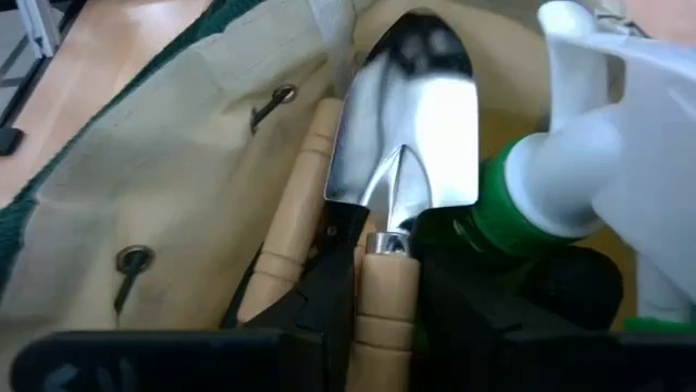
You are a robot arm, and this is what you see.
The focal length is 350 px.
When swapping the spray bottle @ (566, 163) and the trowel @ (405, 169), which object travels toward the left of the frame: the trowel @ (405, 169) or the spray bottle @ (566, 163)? the spray bottle
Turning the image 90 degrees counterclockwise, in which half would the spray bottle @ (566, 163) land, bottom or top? top
